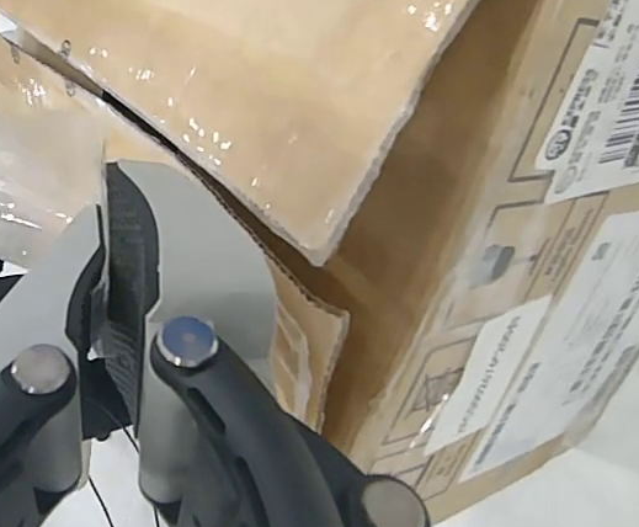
How far does the camera sit from the spot at pixel (325,56) in centimeters? Reply in plain English.

The spot at pixel (325,56) sits 12.6 centimetres from the camera.

How far does the camera sit from the spot at pixel (176,409) in centimeters? Reply in plain English.

The spot at pixel (176,409) sits 8.4 centimetres from the camera.

How far does the camera sit from the spot at pixel (122,198) in centimeters? Reply in plain English.

The spot at pixel (122,198) sits 10.5 centimetres from the camera.

How far does the camera sit from the spot at pixel (363,411) in centimeters? Reply in plain English.

The spot at pixel (363,411) sits 15.6 centimetres from the camera.

How far does the camera sit from the spot at pixel (563,184) in centimeters? Reply in plain English.

The spot at pixel (563,184) sits 15.2 centimetres from the camera.

How far does the camera sit from the spot at pixel (248,336) in centimeters? Reply in plain English.

The spot at pixel (248,336) sits 9.6 centimetres from the camera.

